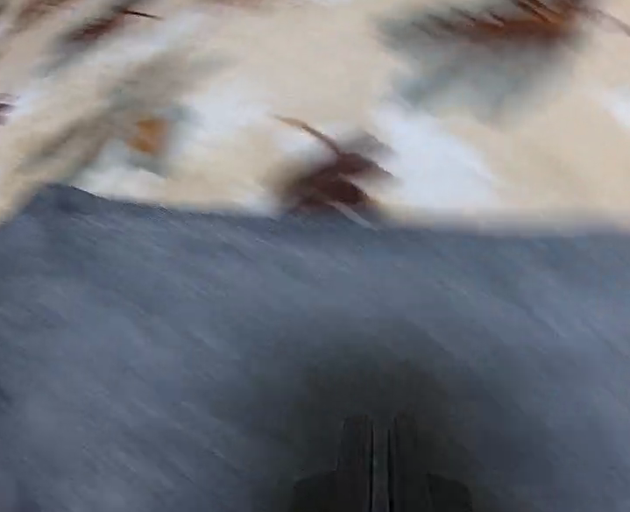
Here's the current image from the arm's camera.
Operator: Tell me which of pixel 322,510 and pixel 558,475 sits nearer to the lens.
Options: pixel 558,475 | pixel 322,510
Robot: pixel 322,510
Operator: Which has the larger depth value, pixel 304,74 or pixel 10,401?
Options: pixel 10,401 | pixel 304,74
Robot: pixel 304,74
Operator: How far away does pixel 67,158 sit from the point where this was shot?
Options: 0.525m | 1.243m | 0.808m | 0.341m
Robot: 0.341m
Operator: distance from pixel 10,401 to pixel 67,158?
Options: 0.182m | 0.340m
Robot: 0.182m
